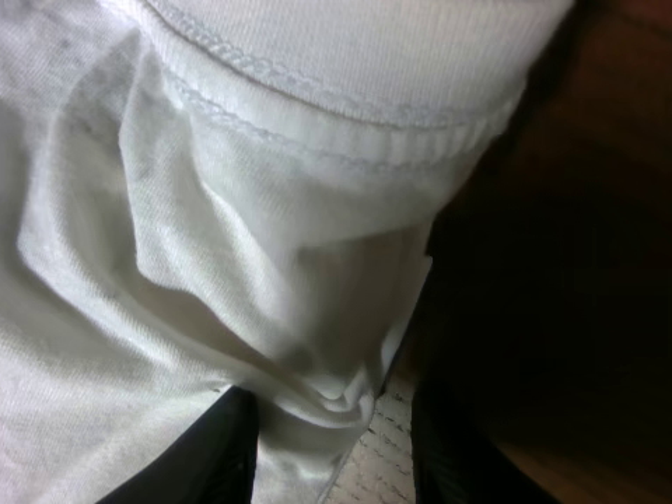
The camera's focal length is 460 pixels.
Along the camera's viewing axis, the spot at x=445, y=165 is 83 mm out.
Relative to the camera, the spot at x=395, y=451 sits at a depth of 102 mm.
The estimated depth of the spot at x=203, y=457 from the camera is 63 mm.
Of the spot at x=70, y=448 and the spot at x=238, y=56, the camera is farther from the spot at x=70, y=448.
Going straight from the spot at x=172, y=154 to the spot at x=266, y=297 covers 36 mm.
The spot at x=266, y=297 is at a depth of 92 mm.
